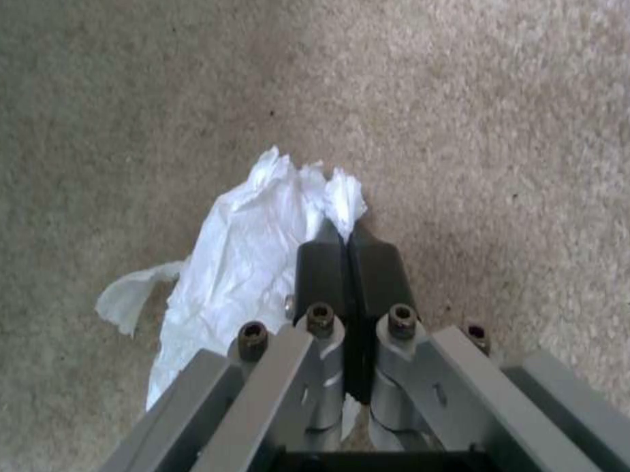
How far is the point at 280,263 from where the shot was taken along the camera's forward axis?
0.13m

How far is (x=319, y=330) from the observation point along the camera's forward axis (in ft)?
0.30

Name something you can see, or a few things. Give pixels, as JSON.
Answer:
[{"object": "crumpled white tissue", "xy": [250, 253]}]

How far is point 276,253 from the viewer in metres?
0.13

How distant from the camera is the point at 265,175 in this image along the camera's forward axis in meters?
0.14
